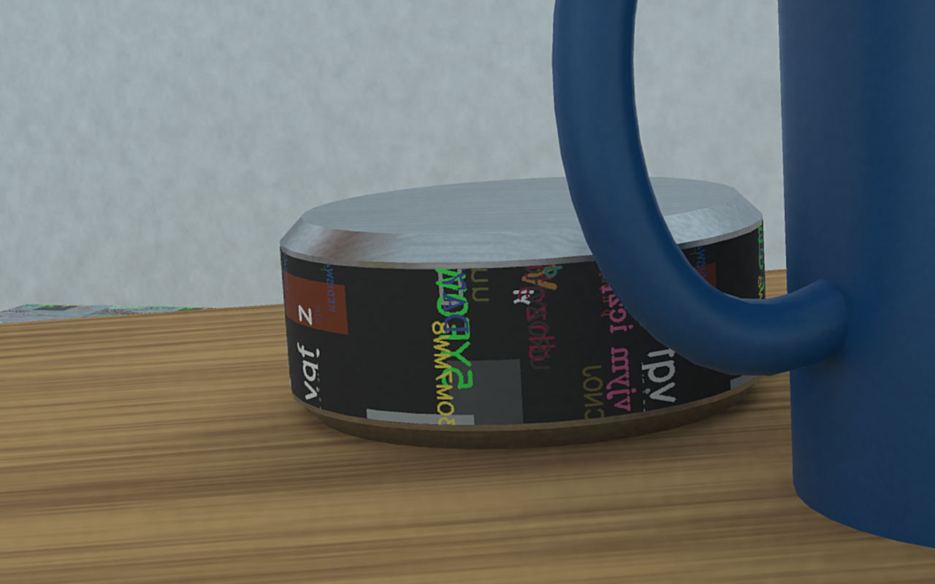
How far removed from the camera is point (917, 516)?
0.769 feet

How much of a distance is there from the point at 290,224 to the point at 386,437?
4.232 meters

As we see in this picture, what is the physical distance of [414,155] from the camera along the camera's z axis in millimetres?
4229

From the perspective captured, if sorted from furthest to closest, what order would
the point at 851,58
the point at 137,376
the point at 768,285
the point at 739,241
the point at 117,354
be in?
the point at 768,285 > the point at 117,354 > the point at 137,376 > the point at 739,241 > the point at 851,58

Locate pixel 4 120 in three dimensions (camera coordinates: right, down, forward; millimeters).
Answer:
(-1283, -474, 5124)

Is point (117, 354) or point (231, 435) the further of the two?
point (117, 354)

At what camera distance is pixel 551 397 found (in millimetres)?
290

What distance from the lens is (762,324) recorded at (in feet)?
0.771

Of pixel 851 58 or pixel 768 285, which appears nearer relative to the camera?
pixel 851 58

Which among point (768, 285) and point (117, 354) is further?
point (768, 285)

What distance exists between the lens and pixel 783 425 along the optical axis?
0.300 metres

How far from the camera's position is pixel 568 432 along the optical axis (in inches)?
11.51

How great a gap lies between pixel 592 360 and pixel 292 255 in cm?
5.6

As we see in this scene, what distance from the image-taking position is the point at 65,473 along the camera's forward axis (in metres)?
0.297

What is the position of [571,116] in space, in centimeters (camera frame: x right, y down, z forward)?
(1.3, -2.1, 22.4)

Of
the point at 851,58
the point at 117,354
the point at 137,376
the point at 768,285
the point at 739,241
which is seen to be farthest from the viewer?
the point at 768,285

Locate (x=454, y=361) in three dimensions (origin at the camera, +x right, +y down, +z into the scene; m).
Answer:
(-0.002, 0.011, 0.291)

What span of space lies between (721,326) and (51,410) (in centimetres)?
15.7

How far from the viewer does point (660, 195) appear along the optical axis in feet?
1.065

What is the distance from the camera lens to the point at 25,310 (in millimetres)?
1846

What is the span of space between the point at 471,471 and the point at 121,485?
55 mm

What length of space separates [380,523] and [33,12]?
4.914m

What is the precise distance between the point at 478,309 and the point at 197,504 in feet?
0.173
